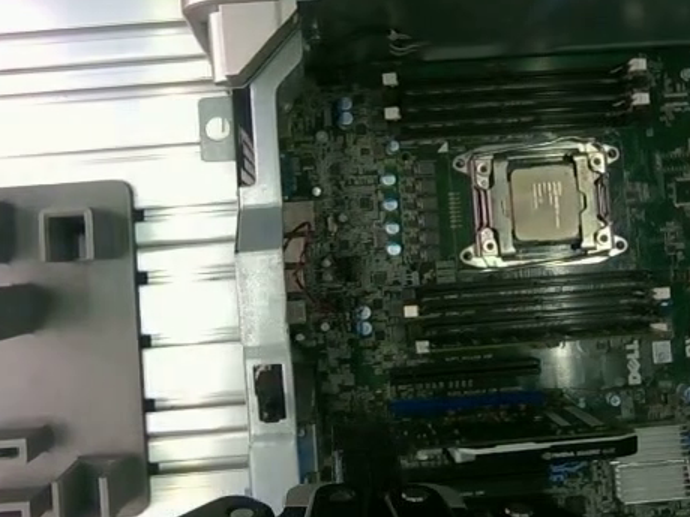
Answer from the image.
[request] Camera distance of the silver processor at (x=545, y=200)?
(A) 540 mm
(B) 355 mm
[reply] B
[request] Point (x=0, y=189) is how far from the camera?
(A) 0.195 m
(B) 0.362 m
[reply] B
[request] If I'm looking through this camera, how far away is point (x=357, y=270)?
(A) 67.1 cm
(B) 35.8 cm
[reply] B
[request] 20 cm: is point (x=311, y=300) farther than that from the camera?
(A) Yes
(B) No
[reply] A
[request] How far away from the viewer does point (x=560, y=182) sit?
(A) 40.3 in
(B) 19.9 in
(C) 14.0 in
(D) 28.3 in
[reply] C
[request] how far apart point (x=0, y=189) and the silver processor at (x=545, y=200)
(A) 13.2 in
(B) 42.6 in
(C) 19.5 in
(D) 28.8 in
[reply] A
